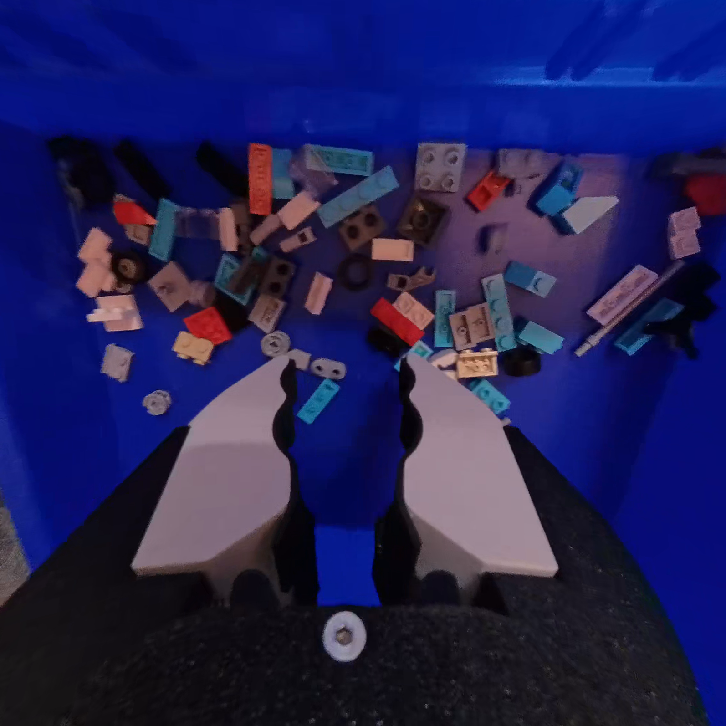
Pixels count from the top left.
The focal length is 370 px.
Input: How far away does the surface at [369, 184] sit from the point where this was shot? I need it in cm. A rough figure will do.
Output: 14 centimeters
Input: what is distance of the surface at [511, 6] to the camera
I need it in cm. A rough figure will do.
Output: 7 centimeters
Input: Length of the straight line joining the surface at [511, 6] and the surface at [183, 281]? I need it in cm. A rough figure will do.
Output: 14 centimeters
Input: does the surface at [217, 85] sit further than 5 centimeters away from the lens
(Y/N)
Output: Y
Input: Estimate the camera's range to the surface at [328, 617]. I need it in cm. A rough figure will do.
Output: 5 centimeters
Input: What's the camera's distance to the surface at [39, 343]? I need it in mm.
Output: 148 millimeters
